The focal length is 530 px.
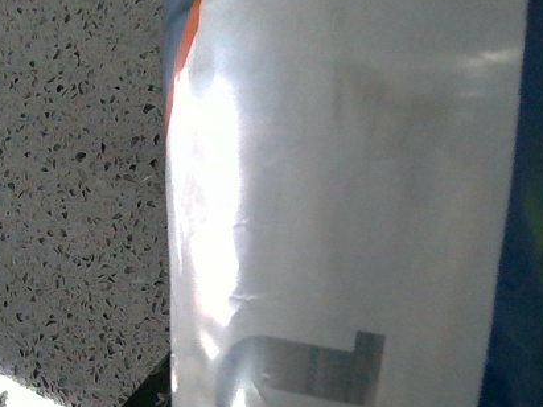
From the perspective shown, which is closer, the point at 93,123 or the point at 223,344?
the point at 223,344

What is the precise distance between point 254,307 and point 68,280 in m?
0.105

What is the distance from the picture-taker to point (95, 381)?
14.7cm

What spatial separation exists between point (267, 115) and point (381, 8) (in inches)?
0.71

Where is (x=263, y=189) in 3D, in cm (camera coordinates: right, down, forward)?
(-0.1, -0.2, 6.5)

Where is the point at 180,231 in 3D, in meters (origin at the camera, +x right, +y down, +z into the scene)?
(-0.012, 0.004, 0.071)

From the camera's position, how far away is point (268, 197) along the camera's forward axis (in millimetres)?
65

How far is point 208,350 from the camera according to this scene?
0.219 ft

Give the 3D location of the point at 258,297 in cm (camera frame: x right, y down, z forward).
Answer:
(-0.2, 1.2, 6.4)

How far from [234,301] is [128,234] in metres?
0.090

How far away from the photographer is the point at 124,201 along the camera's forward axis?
0.148m

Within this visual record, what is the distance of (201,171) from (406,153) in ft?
0.083

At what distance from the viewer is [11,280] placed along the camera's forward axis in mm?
156

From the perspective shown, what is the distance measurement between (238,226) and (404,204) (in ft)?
0.066

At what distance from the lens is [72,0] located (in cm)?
15.8

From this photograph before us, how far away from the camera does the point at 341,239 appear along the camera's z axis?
0.062m

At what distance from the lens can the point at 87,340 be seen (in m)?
0.148

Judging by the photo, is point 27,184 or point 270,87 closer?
point 270,87

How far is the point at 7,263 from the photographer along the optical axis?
157 millimetres

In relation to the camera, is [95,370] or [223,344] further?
[95,370]
